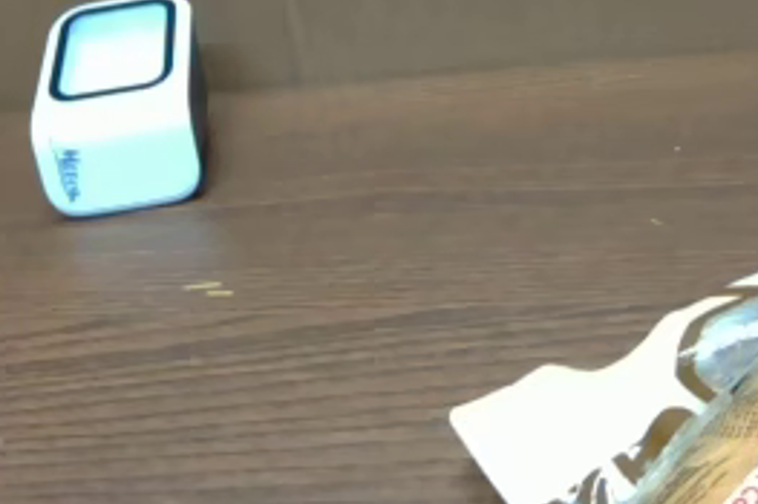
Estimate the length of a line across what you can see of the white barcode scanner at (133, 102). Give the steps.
True size ~ 9.7 cm
Endpoints: (31, 119), (202, 91)
Size in pixels = sqrt((202 - 31)**2 + (119 - 91)**2) = 173 px
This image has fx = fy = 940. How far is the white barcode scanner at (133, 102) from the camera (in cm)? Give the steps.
Depth = focal length * true size / size in pixels = 940 * 9.7 / 173 = 52.7 cm
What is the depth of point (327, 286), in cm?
44.4
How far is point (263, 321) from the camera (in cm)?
42.5
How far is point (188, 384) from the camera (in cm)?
39.3
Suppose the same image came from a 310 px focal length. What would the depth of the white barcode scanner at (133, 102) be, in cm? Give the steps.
Depth = focal length * true size / size in pixels = 310 * 9.7 / 173 = 17.4 cm
